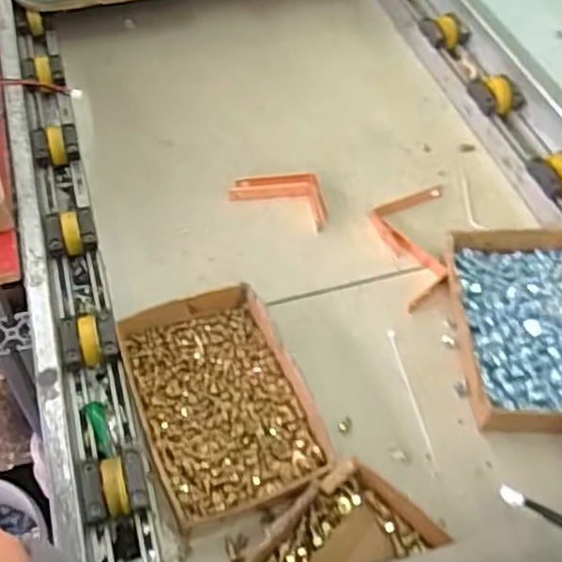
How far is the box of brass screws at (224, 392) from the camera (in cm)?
67.1
